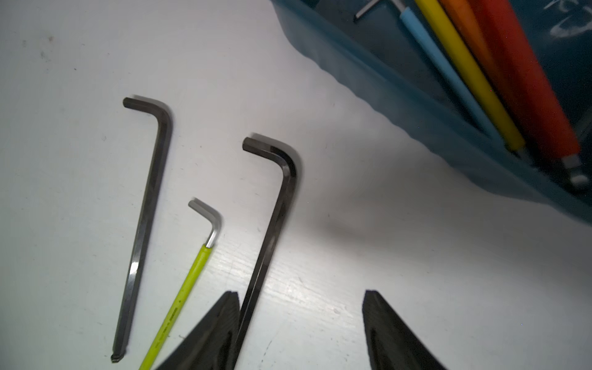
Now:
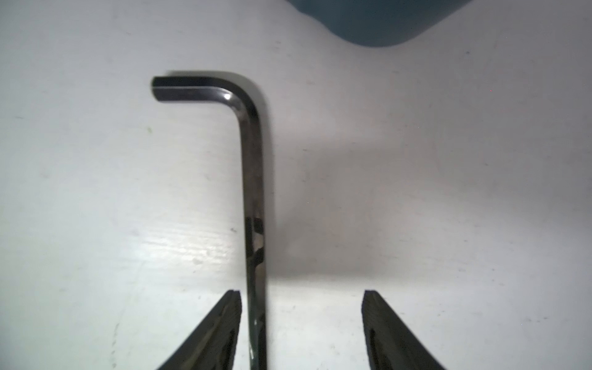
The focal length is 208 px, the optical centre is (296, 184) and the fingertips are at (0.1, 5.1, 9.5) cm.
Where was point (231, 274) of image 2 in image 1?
[357, 328]
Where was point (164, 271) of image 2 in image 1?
[311, 312]
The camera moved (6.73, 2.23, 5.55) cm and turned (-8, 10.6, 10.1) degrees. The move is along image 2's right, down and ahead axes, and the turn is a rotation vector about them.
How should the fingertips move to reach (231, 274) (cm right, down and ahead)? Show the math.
Match in image 1: (357, 328)
Lens distortion: small
With the camera's turn undone = (357, 328) rotated by (8, -10.6, -10.1) degrees = (333, 276)
Disparity in x = 333 - 231 = 102 px
Pixels from centre = 333 - 296 = 37 px
Depth = (focal length × move right - pixels from centre × move ahead) / disparity = (208 × 6.73 - 37 × 5.55) / 102 = (1399.84 - 205.35) / 102 = 1194.49 / 102 = 11.7 cm
Right of the camera ≈ -3.7 cm
Down from the camera ≈ 4.8 cm
Offset = (right, down, depth) - fingertips = (-3.7, 4.8, 11.7) - (0.1, 5.1, 9.5) = (-3.8, -0.3, 2.2) cm
If I closed now, would that point be between the fingertips? no
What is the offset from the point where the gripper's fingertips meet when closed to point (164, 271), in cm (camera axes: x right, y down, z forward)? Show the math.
Match in image 1: (311, 312)
Lens distortion: small
With the camera's turn undone = (311, 312) rotated by (8, -10.6, -10.1) degrees = (291, 274)
Disparity in x = 291 - 164 = 127 px
Pixels from centre = 291 - 296 = -5 px
Depth = (focal length × move right - pixels from centre × move ahead) / disparity = (208 × 6.73 - (-5) × 5.55) / 127 = (1399.84 - (-27.75)) / 127 = 1427.59 / 127 = 11.2 cm
Right of the camera ≈ -7.1 cm
Down from the camera ≈ 4.5 cm
Offset = (right, down, depth) - fingertips = (-7.1, 4.5, 11.2) - (0.1, 5.1, 9.5) = (-7.2, -0.6, 1.7) cm
If I closed now, would that point be between the fingertips? no
